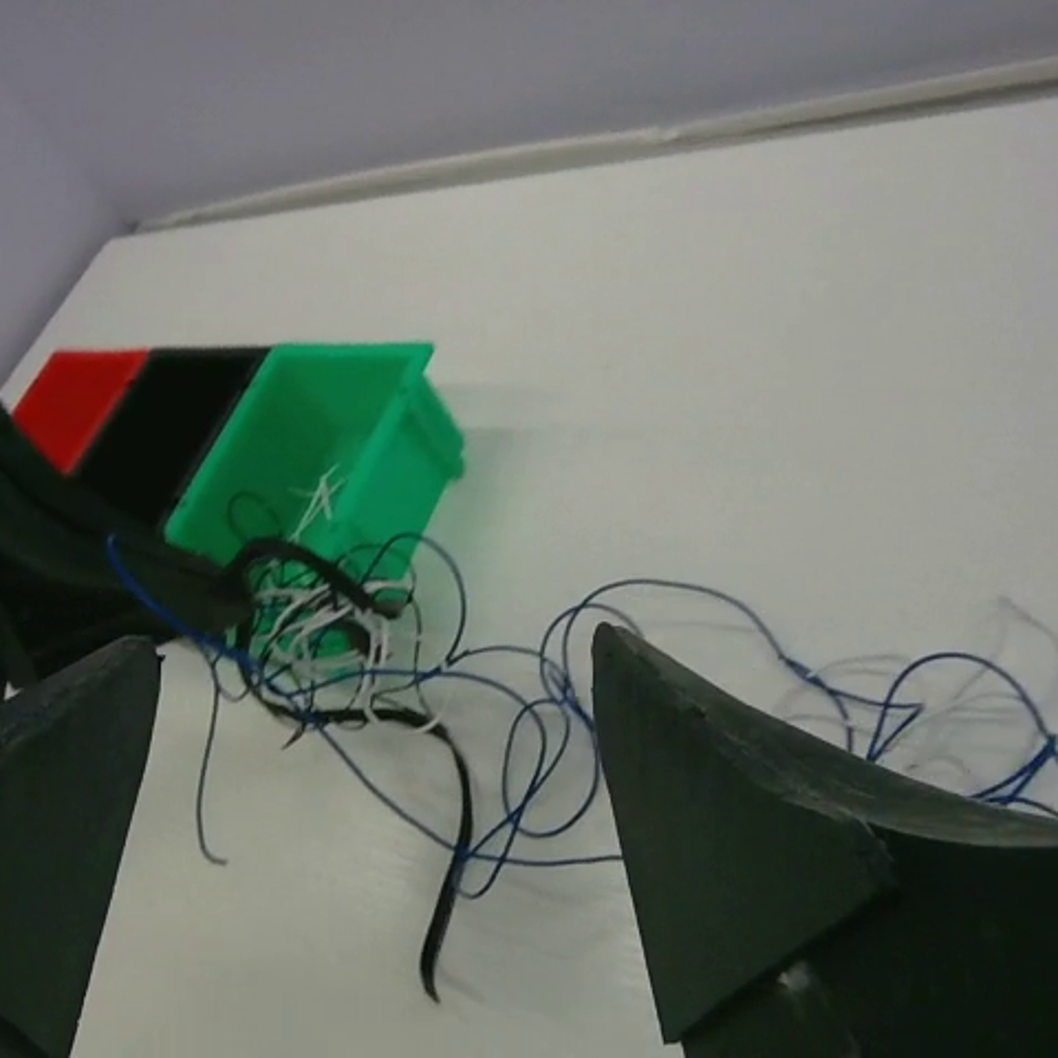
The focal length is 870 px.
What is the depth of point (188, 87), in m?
0.78
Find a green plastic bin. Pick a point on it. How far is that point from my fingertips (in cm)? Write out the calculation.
Where the fingertips would meet: at (372, 648), depth: about 14.9 cm
Green plastic bin: at (342, 419), depth: about 56.4 cm
Forward = object depth - fingertip depth = 56.4 - 14.9 = 41.5 cm
Right of the fingertips: about -3.4 cm
Down from the fingertips: about -9.4 cm
Total distance = sqrt(forward^2 + right^2 + down^2) = sqrt(41.5^2 + (-3.4)^2 + (-9.4)^2) = 42.7 cm
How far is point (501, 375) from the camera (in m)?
0.55
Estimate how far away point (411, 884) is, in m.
0.39
